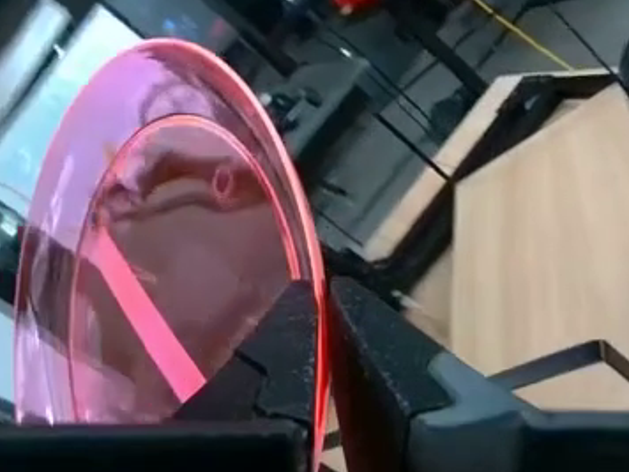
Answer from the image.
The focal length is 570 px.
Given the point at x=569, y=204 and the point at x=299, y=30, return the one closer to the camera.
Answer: The point at x=569, y=204
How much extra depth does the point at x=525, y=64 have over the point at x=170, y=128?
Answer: Around 2641 mm
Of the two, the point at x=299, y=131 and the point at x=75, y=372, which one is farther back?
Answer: The point at x=299, y=131
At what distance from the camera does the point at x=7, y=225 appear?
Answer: Around 3223 mm
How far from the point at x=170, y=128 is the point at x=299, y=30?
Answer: Around 3653 mm
